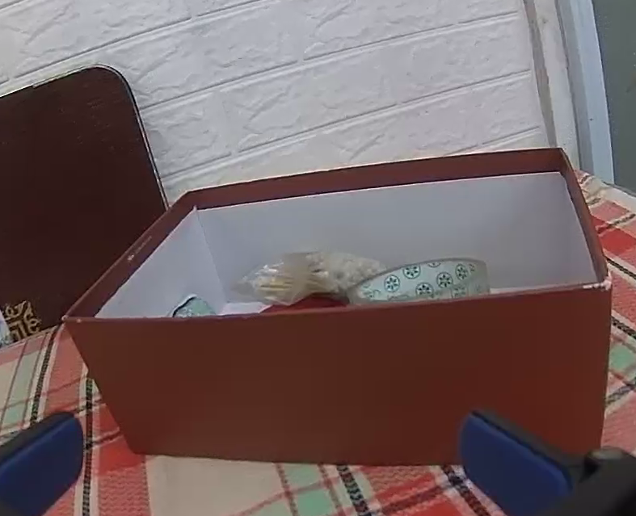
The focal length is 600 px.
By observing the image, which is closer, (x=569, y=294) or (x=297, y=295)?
(x=569, y=294)

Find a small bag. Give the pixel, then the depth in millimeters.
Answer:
[305,277], 372 millimeters

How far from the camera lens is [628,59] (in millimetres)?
683

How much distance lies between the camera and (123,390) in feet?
1.01

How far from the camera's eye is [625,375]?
29.3cm

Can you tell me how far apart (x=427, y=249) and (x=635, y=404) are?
0.602ft

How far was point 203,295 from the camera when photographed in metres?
0.44

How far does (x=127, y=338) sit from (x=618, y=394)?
0.836 feet

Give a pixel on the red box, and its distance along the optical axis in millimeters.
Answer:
(345, 367), 259 millimeters

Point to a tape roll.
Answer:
[426, 281]

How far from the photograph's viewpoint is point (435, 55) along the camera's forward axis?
0.62 m

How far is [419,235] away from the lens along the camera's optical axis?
1.336ft

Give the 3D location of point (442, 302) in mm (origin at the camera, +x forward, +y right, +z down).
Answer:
(233, 49, 17)

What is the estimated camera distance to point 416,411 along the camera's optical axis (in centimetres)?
26.3

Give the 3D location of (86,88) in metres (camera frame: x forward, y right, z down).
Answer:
(0.504, -0.209, -0.157)

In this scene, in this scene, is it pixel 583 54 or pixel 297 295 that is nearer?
pixel 297 295

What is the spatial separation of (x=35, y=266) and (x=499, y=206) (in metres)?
0.42

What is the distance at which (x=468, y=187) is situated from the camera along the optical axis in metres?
0.38

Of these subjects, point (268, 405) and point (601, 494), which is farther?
point (268, 405)
